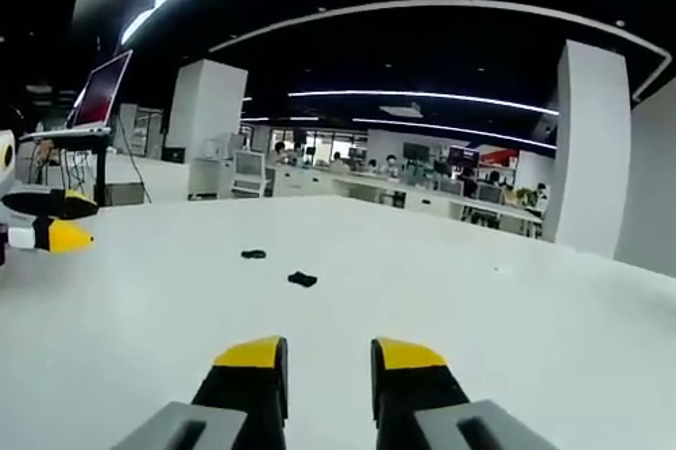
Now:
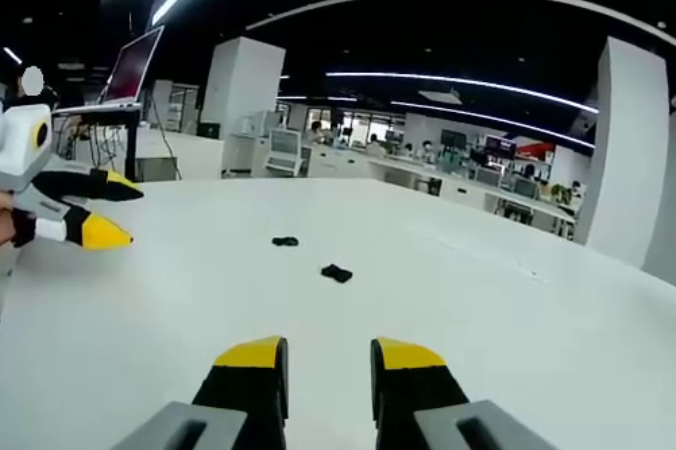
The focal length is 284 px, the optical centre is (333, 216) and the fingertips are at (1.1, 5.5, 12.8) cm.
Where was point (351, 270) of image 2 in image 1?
[316, 275]
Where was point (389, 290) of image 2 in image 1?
[355, 291]
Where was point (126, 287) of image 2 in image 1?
[101, 301]
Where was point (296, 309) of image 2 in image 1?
[267, 313]
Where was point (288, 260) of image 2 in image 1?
[255, 271]
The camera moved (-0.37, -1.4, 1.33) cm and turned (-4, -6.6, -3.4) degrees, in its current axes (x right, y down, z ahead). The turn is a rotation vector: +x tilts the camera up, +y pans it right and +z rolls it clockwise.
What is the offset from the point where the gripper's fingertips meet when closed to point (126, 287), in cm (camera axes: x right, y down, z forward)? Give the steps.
In image 1: (101, 301)
Lens distortion: too large to triangulate
Depth by eye ≈ 20.6 cm
Right of the camera ≈ -19.3 cm
Down from the camera ≈ 6.6 cm
Offset = (right, down, depth) - fingertips = (-19.3, 6.6, 20.6) - (1.1, 5.5, 12.8) = (-20.4, 1.1, 7.8) cm
Between the fingers? no
